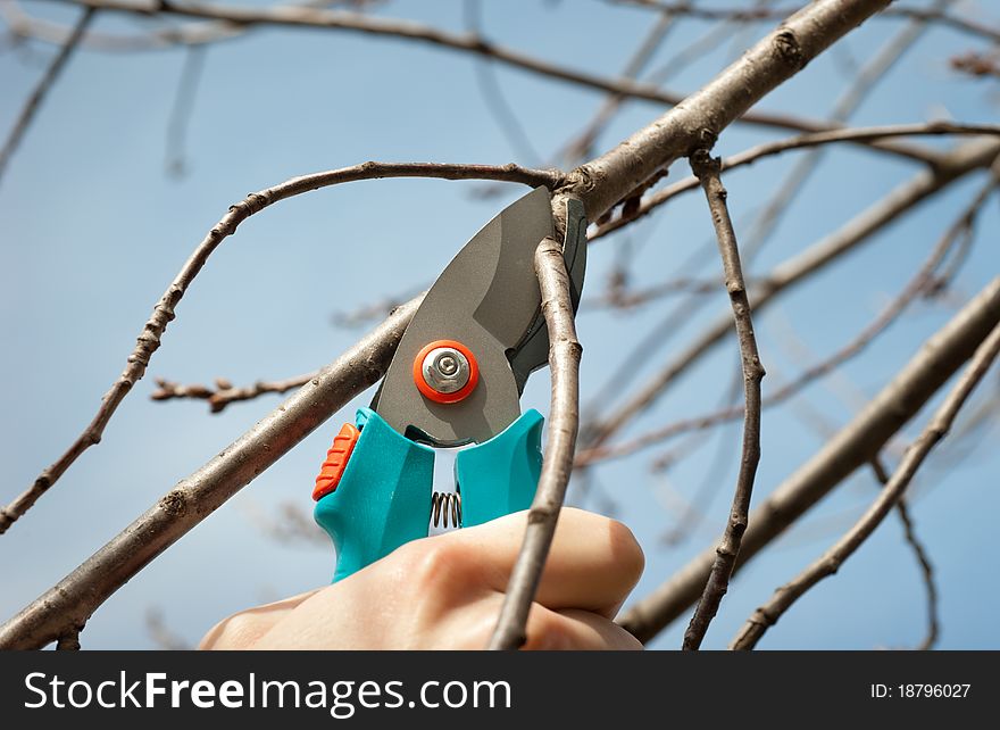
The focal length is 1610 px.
So how far away from us is the tree branch at (751,399) in this picture in metres? Digits only. 0.365
The orange rubber grip at (335,461), length end to end in metres? Digits only. 0.020
Please tell me how long the curved metal blade at (476,322) is. Report lengths in metres. Digits only. 0.068
How much jaw opening does the curved metal blade at (476,322) require in metres? Digits only. 0.031
Tell me the distance from the viewpoint to the orange rubber grip at (335,461). Report lengths in metres. Digits only. 0.371
